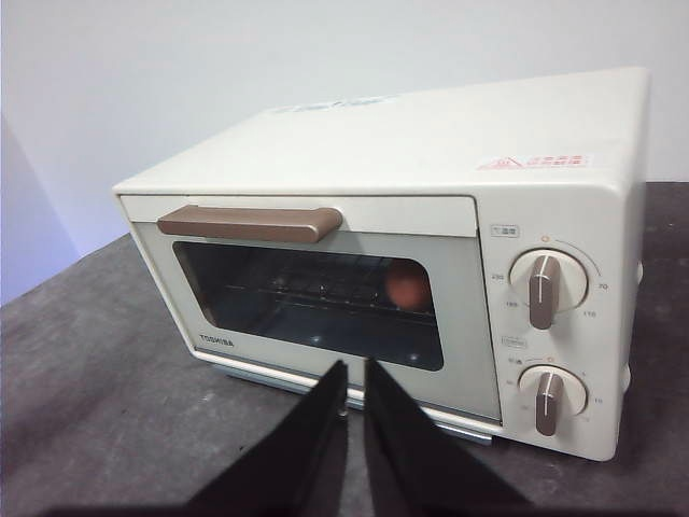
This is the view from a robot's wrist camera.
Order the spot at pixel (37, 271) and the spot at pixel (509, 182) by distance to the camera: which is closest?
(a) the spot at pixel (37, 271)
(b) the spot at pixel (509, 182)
(b) the spot at pixel (509, 182)
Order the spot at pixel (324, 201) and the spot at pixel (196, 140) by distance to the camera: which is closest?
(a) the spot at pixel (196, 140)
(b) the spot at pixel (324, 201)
(b) the spot at pixel (324, 201)
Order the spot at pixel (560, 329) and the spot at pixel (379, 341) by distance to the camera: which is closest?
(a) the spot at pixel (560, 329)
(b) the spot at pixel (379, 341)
(a) the spot at pixel (560, 329)
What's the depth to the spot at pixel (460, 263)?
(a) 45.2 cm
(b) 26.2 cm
(b) 26.2 cm
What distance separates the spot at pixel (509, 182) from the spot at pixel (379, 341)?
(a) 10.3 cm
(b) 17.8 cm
(b) 17.8 cm
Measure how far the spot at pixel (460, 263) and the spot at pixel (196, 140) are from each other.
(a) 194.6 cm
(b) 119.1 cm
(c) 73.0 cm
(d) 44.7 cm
(c) 73.0 cm
